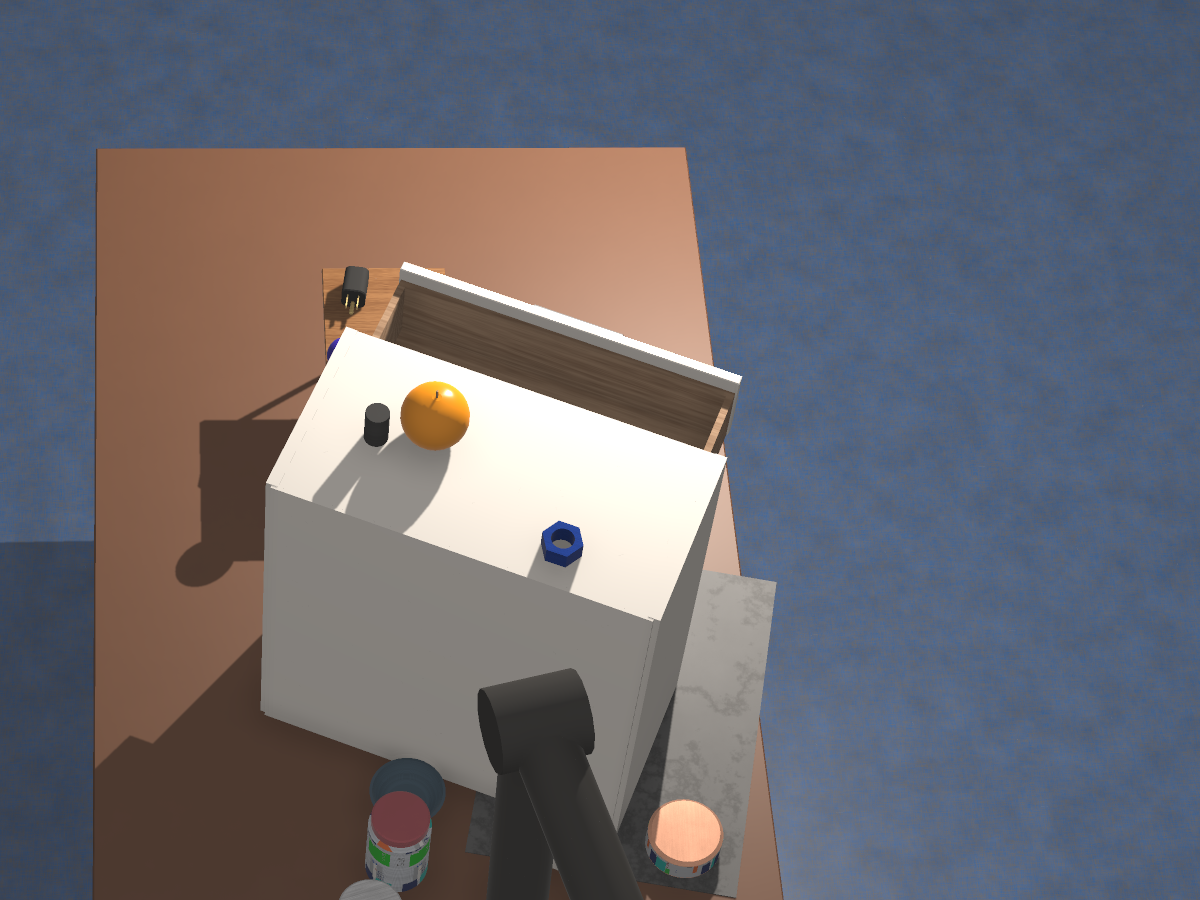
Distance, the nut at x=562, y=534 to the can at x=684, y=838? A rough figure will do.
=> ~0.5 meters.
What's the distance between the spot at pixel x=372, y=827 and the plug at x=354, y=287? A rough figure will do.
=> ~0.7 meters.
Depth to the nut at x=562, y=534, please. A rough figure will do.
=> ~3.3 meters.
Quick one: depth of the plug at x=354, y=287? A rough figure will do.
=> ~3.8 meters.
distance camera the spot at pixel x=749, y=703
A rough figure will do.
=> ~3.8 meters.
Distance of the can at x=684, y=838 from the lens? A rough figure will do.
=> ~3.6 meters.
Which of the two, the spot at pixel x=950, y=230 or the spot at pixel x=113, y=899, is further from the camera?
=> The spot at pixel x=950, y=230.
